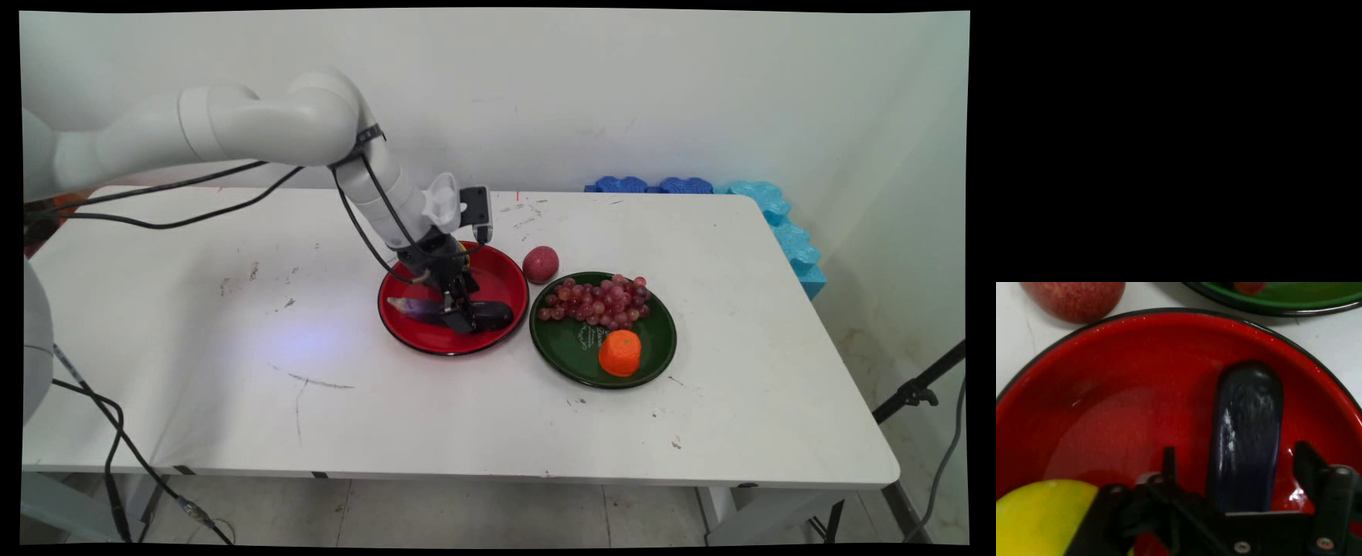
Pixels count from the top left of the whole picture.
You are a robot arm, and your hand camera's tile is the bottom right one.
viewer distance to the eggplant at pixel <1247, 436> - 179 millimeters
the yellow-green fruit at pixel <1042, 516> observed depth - 159 millimeters
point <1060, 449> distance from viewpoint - 219 millimeters
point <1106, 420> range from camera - 219 millimeters
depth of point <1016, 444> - 206 millimeters
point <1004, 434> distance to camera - 199 millimeters
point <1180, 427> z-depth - 217 millimeters
